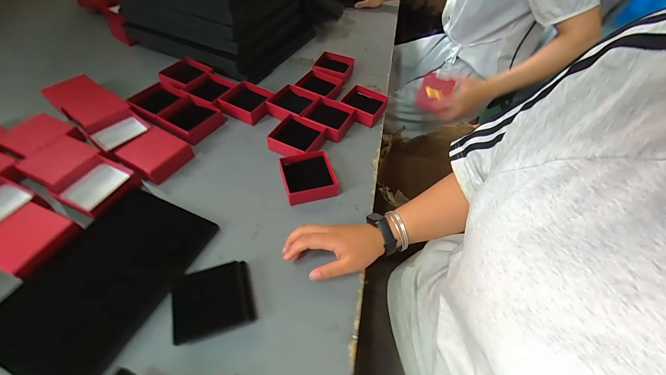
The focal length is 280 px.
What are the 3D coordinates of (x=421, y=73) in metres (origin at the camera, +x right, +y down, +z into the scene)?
(0.342, -0.439, 1.084)

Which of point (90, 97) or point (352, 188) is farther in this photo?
point (90, 97)

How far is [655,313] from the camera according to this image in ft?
0.560

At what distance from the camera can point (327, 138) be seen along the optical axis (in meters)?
0.593

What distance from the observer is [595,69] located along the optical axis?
19.8 centimetres

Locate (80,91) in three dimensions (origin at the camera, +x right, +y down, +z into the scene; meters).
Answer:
(-0.523, -0.198, 0.581)

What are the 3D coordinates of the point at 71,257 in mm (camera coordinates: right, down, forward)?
(-364, 97, 390)

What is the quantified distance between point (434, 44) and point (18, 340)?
1285mm

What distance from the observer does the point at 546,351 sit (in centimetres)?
20.7

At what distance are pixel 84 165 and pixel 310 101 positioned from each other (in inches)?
17.51

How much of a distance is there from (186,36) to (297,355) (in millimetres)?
791

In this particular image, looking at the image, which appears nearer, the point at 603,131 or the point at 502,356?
the point at 603,131

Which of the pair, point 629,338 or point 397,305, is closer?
point 629,338

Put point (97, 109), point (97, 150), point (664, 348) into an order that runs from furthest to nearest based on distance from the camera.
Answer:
point (97, 109)
point (97, 150)
point (664, 348)

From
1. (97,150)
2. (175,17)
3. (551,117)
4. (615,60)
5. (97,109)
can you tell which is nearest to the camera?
(615,60)

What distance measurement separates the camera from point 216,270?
382 mm

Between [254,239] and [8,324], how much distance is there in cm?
29.6

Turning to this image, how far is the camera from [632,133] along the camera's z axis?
0.180m

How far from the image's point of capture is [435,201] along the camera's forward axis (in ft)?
1.363

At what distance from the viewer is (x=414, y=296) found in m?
0.468

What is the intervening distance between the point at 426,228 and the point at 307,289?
0.196m

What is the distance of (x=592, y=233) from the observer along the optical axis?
0.189 meters

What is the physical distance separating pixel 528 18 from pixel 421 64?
1.180ft
